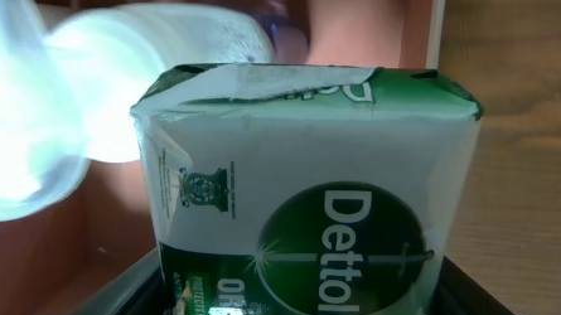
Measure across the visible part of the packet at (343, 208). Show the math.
Real span ~ 4.8 cm
Edges: (151, 208), (455, 208)
Apparent span = 455 - 151 = 304 px
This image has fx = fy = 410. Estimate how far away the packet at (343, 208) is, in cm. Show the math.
Depth = focal length * real span / apparent span = 410 * 4.8 / 304 = 6.5 cm
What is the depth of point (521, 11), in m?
0.20
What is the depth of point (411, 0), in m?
0.20
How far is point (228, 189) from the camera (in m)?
0.06
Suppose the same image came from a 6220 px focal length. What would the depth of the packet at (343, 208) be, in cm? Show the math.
Depth = focal length * real span / apparent span = 6220 * 4.8 / 304 = 98.2 cm
